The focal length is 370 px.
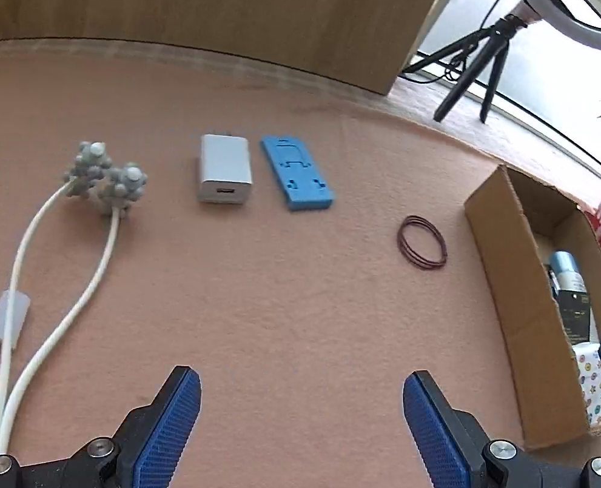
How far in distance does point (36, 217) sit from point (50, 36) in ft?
0.970

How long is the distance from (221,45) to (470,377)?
1.320ft

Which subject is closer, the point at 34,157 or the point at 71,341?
the point at 71,341

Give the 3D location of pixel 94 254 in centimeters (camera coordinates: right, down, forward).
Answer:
(-12.2, 0.5, 19.7)

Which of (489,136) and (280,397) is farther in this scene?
(489,136)

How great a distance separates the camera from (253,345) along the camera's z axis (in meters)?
0.202

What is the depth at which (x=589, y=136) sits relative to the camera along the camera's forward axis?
2.245 feet

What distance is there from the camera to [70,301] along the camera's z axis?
17.7 centimetres

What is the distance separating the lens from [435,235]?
314 millimetres

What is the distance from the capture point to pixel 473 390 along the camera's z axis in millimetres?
236

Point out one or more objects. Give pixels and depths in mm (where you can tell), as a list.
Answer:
- rubber bands (423,240)
- cardboard box (501,279): 288 mm

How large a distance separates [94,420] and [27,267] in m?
0.099

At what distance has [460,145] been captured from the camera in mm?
433

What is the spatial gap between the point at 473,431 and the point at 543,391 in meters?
0.209

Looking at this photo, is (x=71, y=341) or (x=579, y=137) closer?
(x=71, y=341)

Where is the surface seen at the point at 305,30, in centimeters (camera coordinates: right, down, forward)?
(0.6, -24.0, 36.9)

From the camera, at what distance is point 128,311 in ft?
0.613

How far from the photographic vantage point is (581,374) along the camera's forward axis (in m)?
0.217
